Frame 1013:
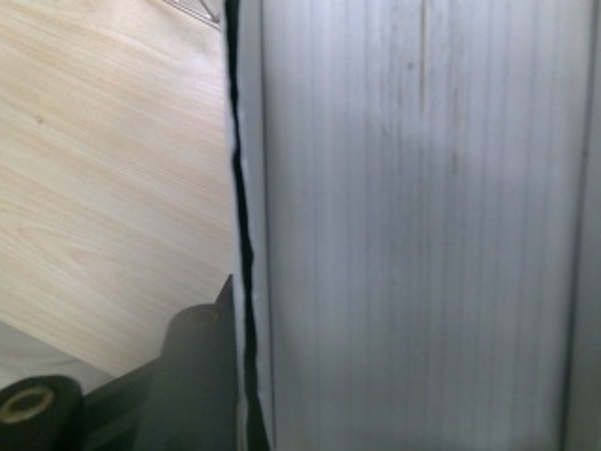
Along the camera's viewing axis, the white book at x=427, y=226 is 2.3 in out.
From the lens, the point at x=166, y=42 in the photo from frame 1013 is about 11.6 in away.
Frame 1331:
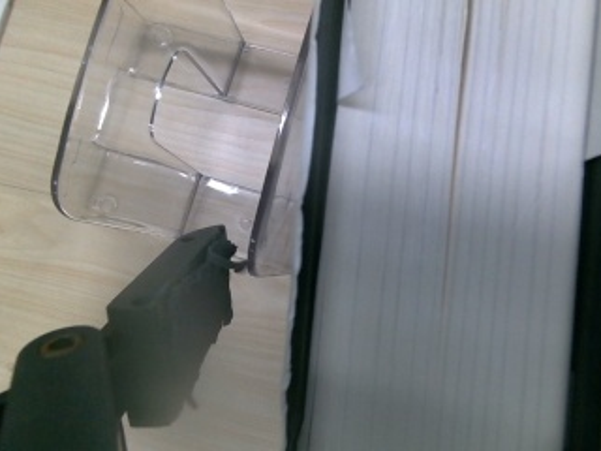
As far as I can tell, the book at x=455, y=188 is 2.8 in from the camera.
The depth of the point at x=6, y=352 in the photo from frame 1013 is 15.6 in.
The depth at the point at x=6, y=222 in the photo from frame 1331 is 12.0 in.
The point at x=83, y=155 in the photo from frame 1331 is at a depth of 11.8 in.
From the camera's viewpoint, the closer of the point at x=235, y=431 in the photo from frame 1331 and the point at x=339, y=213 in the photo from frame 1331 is the point at x=339, y=213 in the photo from frame 1331.
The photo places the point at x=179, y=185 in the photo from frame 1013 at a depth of 11.8 in.
